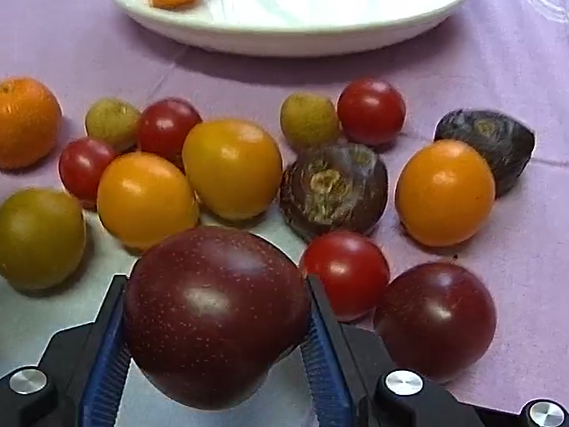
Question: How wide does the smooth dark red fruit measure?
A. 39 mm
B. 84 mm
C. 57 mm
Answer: A

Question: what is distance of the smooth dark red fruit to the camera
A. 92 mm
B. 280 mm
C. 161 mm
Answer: A

